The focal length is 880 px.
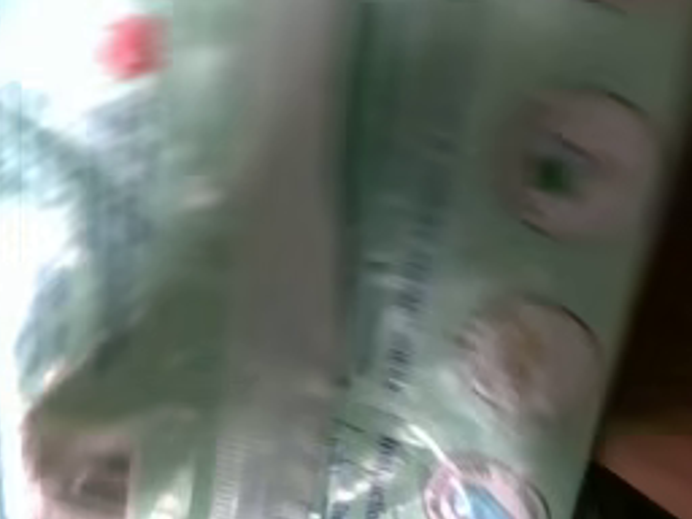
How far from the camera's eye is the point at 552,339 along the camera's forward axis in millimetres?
88

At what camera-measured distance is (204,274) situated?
88 millimetres

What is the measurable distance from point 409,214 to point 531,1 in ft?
0.071

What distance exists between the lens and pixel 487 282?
3.39 inches

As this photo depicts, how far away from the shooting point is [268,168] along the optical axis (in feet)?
0.271

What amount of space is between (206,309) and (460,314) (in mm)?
25

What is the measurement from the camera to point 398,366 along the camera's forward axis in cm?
8.9

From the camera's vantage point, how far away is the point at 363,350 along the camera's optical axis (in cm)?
8.9

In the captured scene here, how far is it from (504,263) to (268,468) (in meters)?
0.033

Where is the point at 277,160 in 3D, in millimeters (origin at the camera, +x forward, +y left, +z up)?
(82, 7, 9)

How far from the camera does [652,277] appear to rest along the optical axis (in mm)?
103

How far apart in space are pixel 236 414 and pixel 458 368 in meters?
0.024

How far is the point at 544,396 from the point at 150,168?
0.148 feet

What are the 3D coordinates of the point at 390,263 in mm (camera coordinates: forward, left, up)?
(85, -4, 0)

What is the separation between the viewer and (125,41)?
0.263 feet

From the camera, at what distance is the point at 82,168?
86mm

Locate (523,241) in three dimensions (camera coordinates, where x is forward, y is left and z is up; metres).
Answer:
(0.085, -0.016, 0.002)

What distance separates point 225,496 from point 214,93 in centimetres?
4.5
